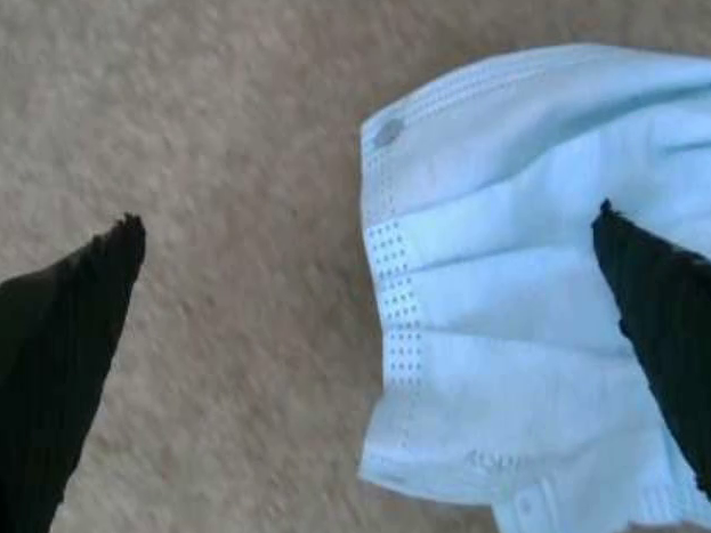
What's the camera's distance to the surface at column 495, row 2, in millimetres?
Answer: It's 142 mm away.
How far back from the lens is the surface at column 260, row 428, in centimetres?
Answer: Around 16.9 cm.
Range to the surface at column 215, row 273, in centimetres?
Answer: Depth: 16.4 cm.
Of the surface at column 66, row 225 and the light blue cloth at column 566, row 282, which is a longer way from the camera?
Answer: My answer is the surface at column 66, row 225.
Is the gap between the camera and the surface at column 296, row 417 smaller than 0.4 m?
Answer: Yep
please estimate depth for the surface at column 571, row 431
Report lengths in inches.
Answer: 5.4 in, roughly.
